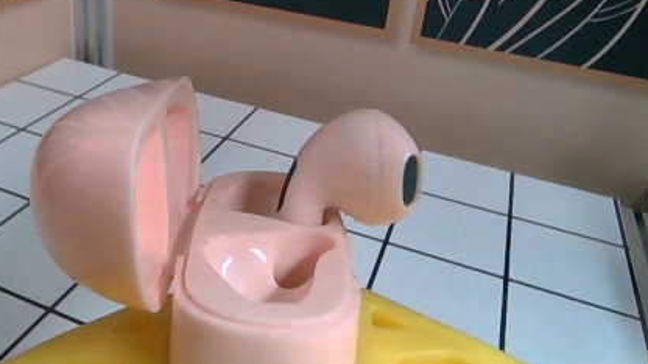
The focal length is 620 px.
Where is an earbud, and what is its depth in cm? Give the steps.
Pixel: (357, 167)
Edges: (348, 114), (348, 213)
Span in the image = 213 - 114 = 99 px
Actual span ≈ 1.4 cm
Distance = focal length × actual span / span in the image = 620 × 1.4 / 99 = 8.8 cm
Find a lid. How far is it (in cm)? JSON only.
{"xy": [114, 171], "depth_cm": 7.1}
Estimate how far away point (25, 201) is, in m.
0.56
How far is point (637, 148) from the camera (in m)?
0.67
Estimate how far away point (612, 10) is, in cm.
63.1
